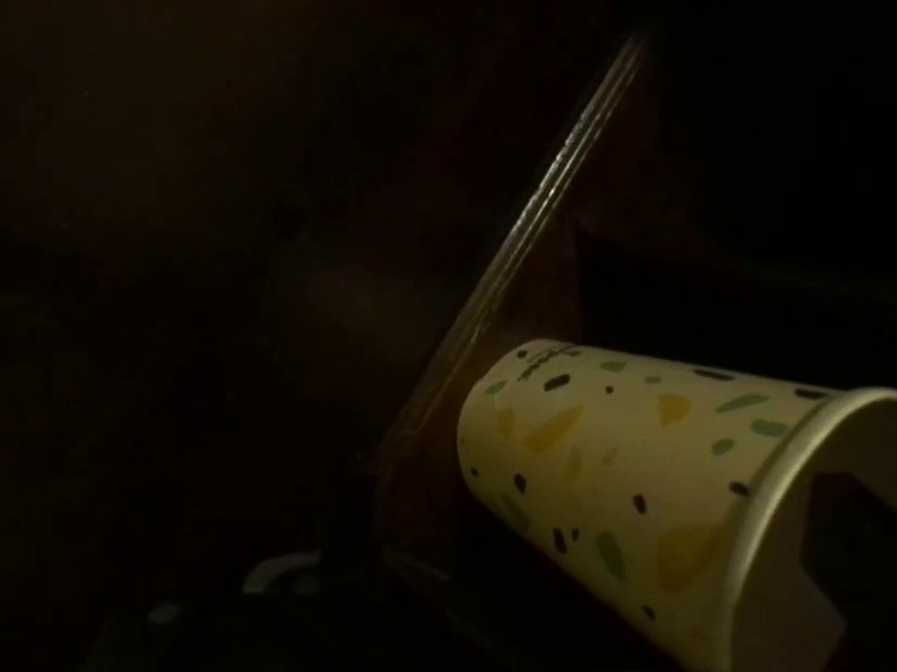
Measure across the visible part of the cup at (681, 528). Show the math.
Actual size ≈ 6.8 cm
Edge pixels: (664, 650), (704, 367)
Size in the image = √((704 − 664)² + (650 − 367)²) = 286 px
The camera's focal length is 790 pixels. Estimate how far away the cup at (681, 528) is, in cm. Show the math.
Depth = focal length × actual size / size in the image = 790 × 6.8 / 286 = 18.8 cm
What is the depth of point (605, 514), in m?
0.191
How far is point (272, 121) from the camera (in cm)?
19.2
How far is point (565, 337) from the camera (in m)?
0.260
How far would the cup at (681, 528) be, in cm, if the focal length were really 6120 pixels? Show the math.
Depth = focal length × actual size / size in the image = 6120 × 6.8 / 286 = 145.5 cm
